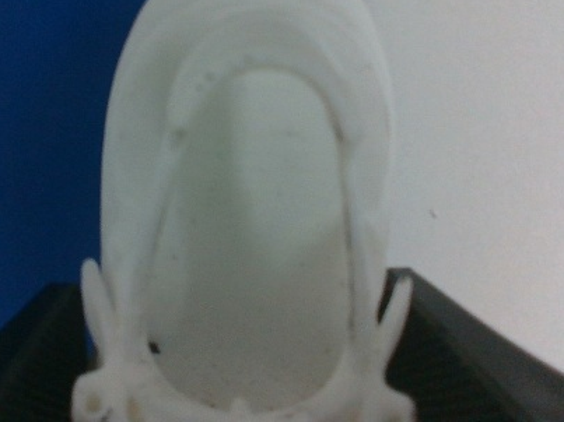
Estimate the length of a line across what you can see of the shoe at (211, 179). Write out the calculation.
Actual size ≈ 6.9 cm
Edges: (102, 179), (385, 179)
Size in pixels = 385 - 102 = 283 px
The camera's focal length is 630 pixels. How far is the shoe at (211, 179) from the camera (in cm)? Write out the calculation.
Depth = focal length * actual size / size in pixels = 630 * 6.9 / 283 = 15.4 cm
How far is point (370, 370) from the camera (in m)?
0.12
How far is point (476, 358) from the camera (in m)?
0.08
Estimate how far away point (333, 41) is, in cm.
14.4
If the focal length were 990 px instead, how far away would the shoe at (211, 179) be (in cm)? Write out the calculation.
Depth = focal length * actual size / size in pixels = 990 * 6.9 / 283 = 24.1 cm
